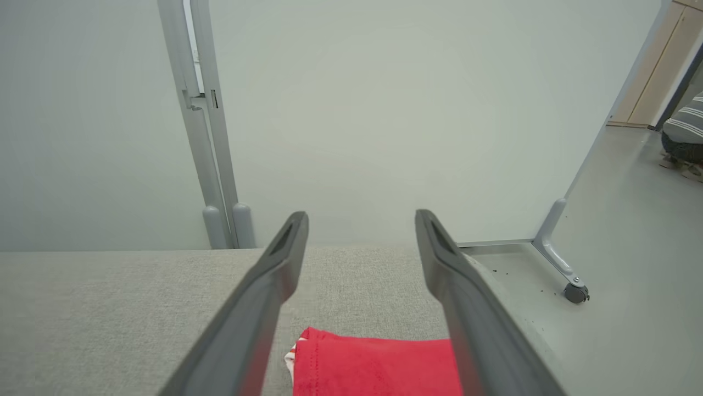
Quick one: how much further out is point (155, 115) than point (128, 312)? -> 25.8 cm
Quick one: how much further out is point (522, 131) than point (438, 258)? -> 55.9 cm
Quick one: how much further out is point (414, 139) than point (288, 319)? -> 35.1 cm
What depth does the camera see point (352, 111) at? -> 55.8 cm
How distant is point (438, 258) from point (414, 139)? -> 55.8 cm
